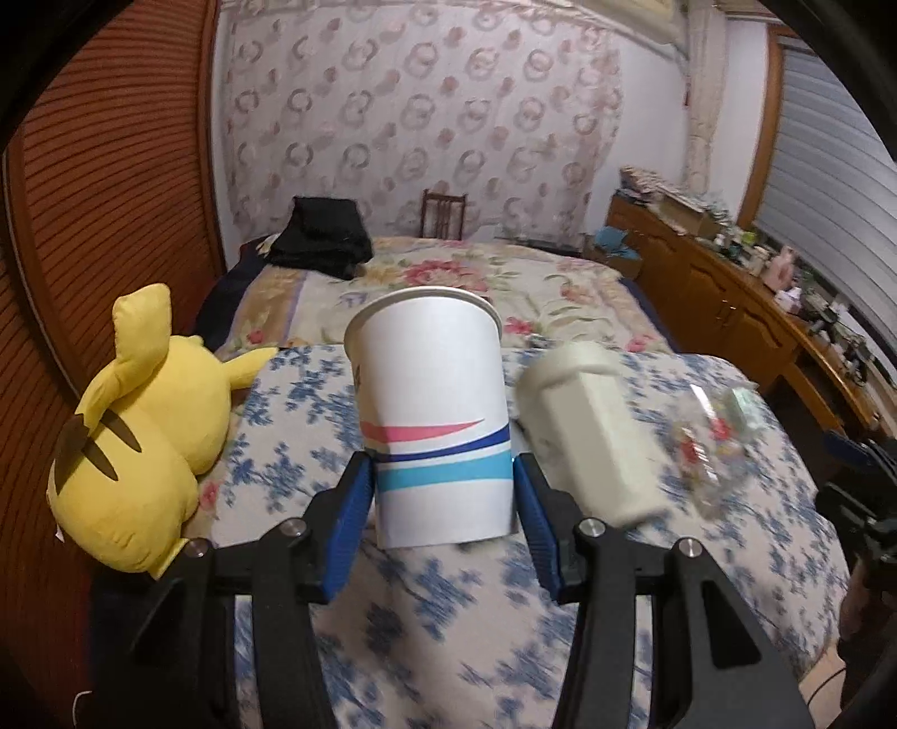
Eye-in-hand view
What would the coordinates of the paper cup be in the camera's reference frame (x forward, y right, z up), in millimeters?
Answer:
(112, -8, 8)
